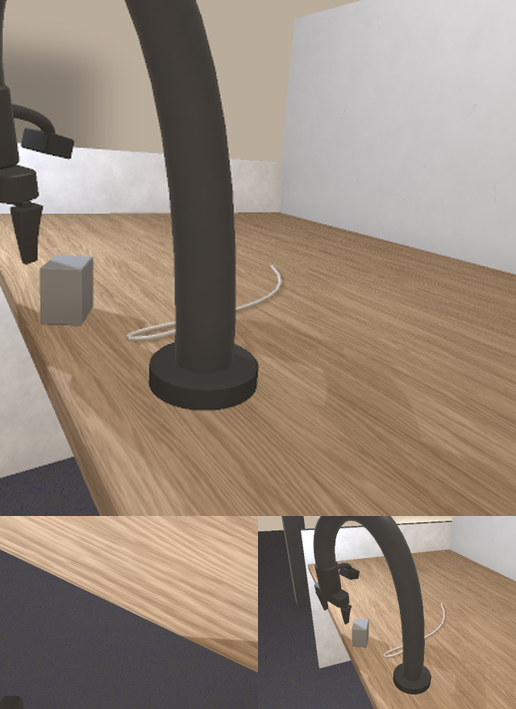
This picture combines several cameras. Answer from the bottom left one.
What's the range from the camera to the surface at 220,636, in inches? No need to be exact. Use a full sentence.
The estimated depth of the surface at 220,636 from the camera is 7 in.
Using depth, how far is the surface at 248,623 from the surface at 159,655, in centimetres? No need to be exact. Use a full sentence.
The actual distance between the surface at 248,623 and the surface at 159,655 is close to 73 cm.
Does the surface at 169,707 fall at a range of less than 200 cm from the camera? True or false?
true
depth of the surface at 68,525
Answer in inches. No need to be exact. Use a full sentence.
In this image, the depth of the surface at 68,525 is roughly 6 in.
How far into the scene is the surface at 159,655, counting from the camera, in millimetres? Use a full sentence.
The estimated depth of the surface at 159,655 from the camera is 890 mm.
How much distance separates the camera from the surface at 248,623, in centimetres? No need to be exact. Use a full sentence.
The surface at 248,623 lies at roughly 16 cm from the camera.
